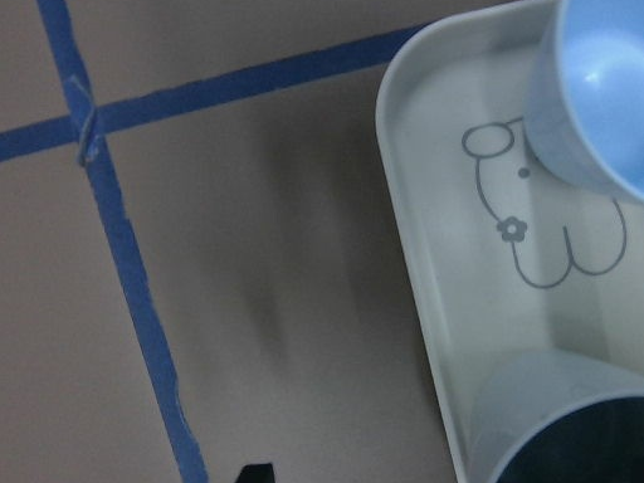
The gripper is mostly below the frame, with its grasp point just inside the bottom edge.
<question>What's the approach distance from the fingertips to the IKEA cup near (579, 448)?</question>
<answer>About 4.8 cm</answer>
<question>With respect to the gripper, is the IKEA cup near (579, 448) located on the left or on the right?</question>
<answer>Right</answer>
